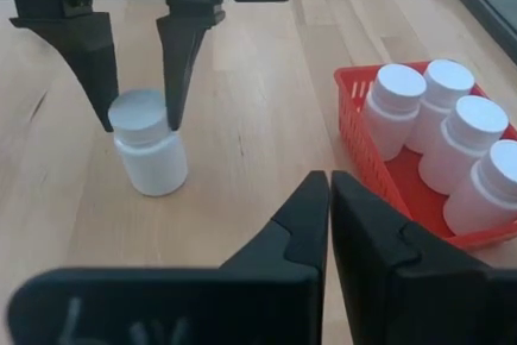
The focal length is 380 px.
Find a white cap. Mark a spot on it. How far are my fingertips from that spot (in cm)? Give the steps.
Where the fingertips would meet: pixel (331, 196), depth ≈ 10.9 cm
White cap: pixel (449, 77), depth ≈ 28.5 cm
Forward = object depth − fingertip depth = 28.5 − 10.9 = 17.6 cm
Right of the fingertips ≈ 10.5 cm
Down from the fingertips ≈ -5.8 cm
Distance = √(forward² + right² + down²) = √(17.6² + 10.5² + (-5.8)²) = 21.3 cm
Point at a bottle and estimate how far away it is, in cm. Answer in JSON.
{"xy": [147, 144], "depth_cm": 23.6}
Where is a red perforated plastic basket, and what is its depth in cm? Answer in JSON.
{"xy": [357, 76], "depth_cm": 31.2}
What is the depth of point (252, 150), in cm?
31.0
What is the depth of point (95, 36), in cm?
22.2
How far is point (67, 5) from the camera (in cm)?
19.8
